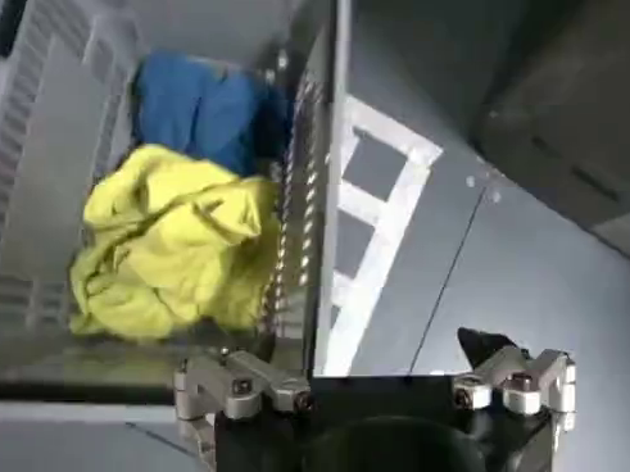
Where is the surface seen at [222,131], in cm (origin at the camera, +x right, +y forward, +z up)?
(-10.6, 50.6, 12.2)

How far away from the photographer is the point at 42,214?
0.412m

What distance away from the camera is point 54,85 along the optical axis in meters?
0.427

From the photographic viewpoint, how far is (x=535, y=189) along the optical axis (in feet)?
2.065

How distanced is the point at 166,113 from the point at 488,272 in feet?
1.573

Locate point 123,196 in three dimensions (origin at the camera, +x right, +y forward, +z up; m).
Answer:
(-0.207, 0.482, 0.043)

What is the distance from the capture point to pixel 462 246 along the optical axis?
2.001 feet

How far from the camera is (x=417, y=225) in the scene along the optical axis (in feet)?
2.000

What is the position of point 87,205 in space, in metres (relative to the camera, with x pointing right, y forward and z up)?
(-0.241, 0.474, 0.032)

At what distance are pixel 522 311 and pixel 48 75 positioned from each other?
0.637 meters

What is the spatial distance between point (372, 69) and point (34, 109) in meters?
0.458

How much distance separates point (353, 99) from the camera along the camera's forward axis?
64.9cm

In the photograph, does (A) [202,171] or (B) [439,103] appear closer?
(A) [202,171]

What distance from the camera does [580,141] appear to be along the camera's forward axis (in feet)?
1.649

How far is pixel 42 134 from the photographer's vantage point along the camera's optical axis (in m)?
0.412

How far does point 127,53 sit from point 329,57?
0.276 meters

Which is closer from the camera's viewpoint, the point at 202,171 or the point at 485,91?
the point at 202,171

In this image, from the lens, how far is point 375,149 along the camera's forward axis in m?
0.632

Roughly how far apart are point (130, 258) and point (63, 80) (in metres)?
0.193

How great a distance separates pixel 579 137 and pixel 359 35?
1.224 feet

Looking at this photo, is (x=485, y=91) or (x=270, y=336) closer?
(x=270, y=336)
